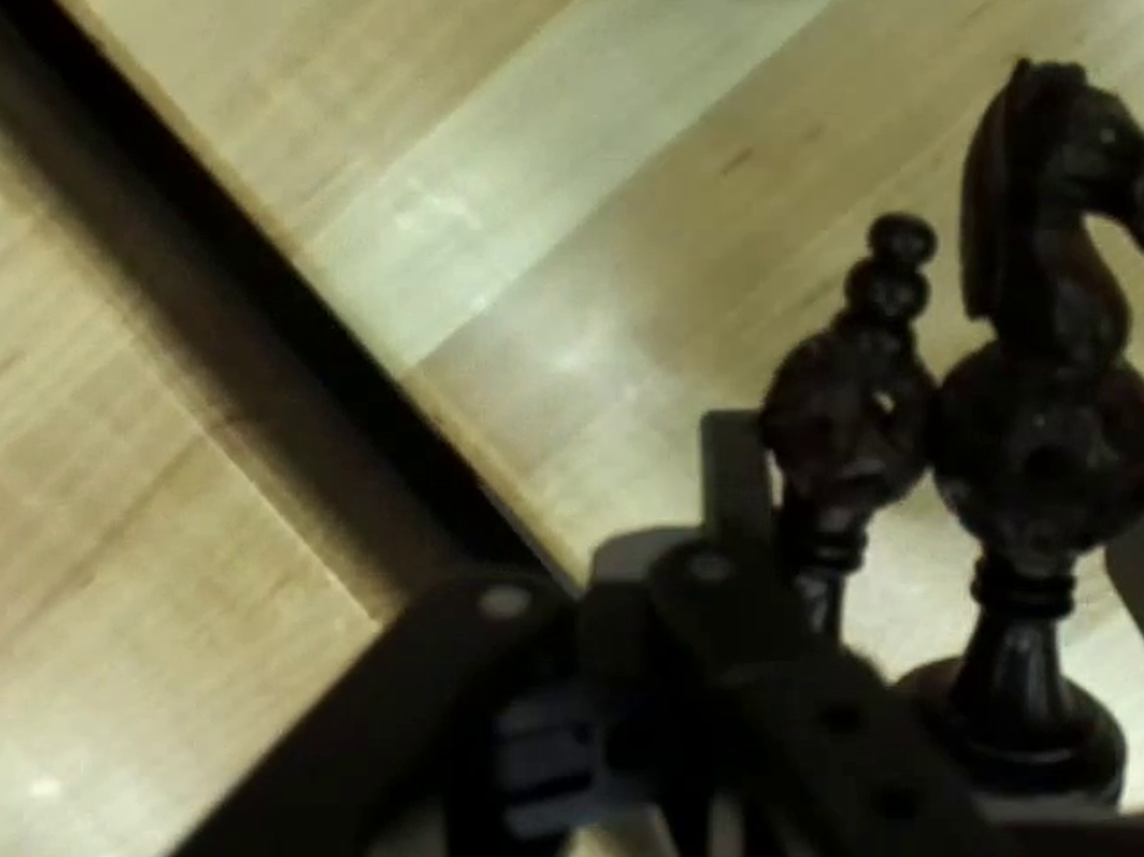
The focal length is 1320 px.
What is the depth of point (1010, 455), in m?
0.148
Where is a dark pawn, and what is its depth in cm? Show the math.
Position in the image: (844, 406)
Endpoints: (760, 415), (924, 431)
Size in pixels = sqrt((924 - 760)^2 + (431 - 415)^2) = 165 px
Physical size: about 2.0 cm
Depth = focal length * physical size / size in pixels = 1320 * 2.0 / 165 = 16.0 cm
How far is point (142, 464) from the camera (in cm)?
22.5
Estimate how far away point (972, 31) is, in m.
0.202
